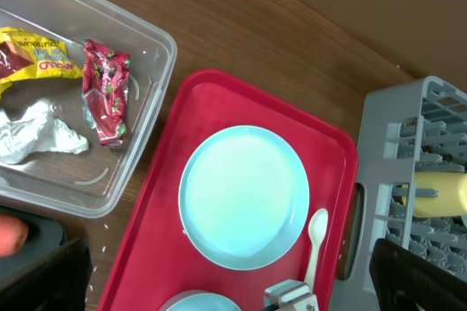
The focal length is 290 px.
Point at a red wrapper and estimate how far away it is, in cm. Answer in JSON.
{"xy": [106, 67], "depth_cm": 32.9}
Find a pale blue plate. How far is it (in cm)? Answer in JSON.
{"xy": [243, 187], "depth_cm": 39.4}
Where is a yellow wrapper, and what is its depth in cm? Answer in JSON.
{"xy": [7, 55], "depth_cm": 26.9}
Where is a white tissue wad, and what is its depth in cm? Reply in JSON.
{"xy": [39, 133], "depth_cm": 30.0}
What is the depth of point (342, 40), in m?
0.497
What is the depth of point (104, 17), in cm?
27.6
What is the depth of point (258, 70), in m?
0.428
